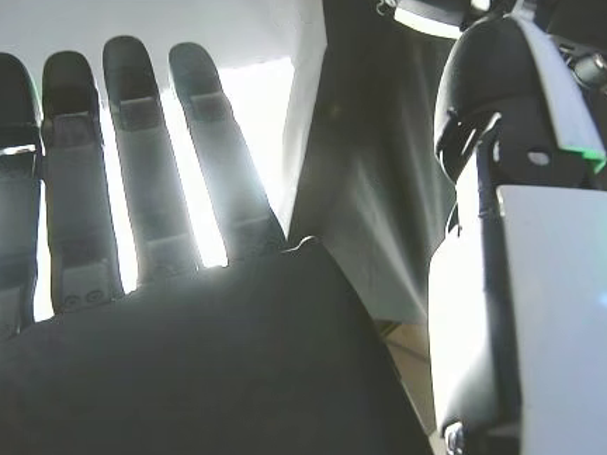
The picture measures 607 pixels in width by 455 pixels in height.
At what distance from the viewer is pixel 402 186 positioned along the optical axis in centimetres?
84.8

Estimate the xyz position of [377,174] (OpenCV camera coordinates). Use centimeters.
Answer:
(13.0, -9.4, 80.4)

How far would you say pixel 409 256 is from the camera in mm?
929

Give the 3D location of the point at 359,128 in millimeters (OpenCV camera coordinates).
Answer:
(91, -164, 744)

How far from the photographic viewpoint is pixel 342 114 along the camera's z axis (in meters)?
0.715

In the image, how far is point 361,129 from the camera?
74.9cm

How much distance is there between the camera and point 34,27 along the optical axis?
1.030 feet

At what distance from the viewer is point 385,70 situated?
72.5 centimetres

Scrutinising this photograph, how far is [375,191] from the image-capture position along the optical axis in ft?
2.681

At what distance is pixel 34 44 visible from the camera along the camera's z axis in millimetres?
317

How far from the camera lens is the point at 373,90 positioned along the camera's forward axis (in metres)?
0.728
